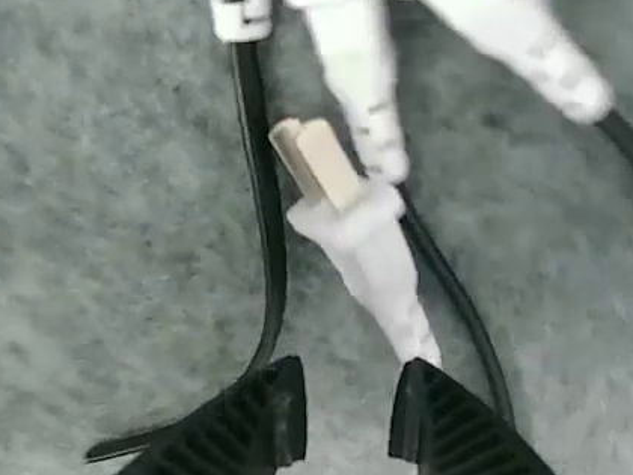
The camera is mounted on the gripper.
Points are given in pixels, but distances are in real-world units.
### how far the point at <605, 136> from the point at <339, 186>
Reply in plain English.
The distance of the point at <605, 136> from the point at <339, 186> is about 0.048 m.

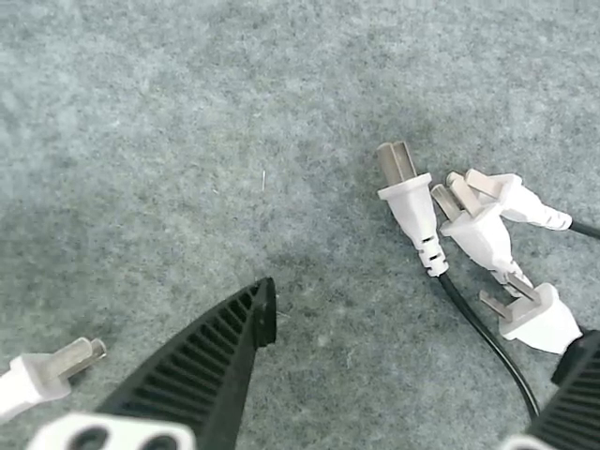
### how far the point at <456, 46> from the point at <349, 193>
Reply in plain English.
The distance of the point at <456, 46> from the point at <349, 193> is about 0.089 m.

